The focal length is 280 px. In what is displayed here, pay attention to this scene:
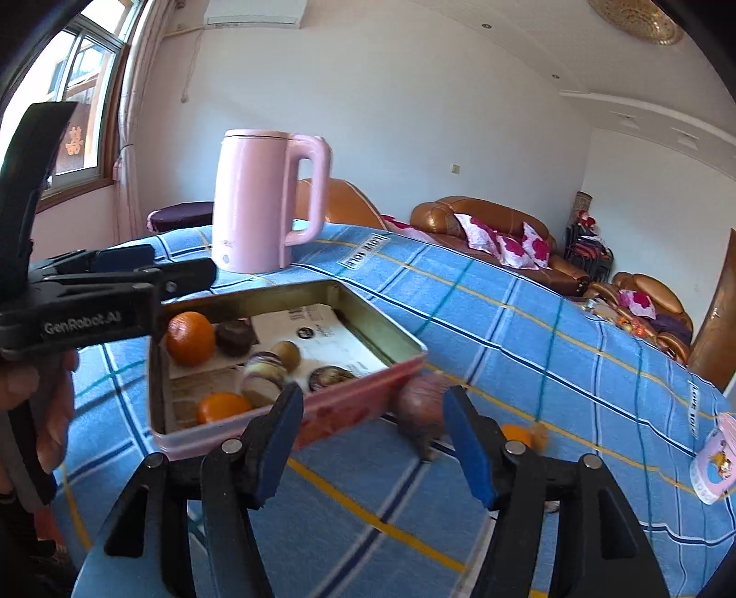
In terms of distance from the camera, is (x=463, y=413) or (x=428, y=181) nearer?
(x=463, y=413)

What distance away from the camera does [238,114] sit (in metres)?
1.57

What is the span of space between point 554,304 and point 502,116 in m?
3.11

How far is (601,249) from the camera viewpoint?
8.843ft

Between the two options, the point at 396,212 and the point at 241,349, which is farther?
the point at 396,212

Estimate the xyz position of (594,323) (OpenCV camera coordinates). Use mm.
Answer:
(328, 9, 321)

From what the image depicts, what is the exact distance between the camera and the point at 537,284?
0.38m

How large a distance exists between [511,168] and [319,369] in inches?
133.46

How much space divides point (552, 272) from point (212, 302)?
3089 mm

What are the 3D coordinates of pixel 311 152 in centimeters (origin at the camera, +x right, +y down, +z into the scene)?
(-8.3, -22.6, 33.6)

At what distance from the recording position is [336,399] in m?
0.17

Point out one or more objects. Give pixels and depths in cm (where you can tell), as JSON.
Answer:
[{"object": "purple fruit", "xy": [421, 401], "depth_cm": 17.5}, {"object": "pink kettle", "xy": [264, 203], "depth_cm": 35.6}, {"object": "small orange fruit", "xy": [517, 434]}, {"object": "pink tin tray", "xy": [377, 329], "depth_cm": 26.8}, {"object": "pink cup", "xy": [718, 464]}]

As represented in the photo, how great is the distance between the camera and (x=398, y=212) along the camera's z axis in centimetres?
248.1

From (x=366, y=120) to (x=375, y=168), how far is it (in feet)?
1.48

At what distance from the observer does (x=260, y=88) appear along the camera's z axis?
1.51 m

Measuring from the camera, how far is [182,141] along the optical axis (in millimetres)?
1487

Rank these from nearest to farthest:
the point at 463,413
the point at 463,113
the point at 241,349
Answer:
the point at 463,413 → the point at 241,349 → the point at 463,113

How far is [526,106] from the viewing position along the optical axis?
2.25m
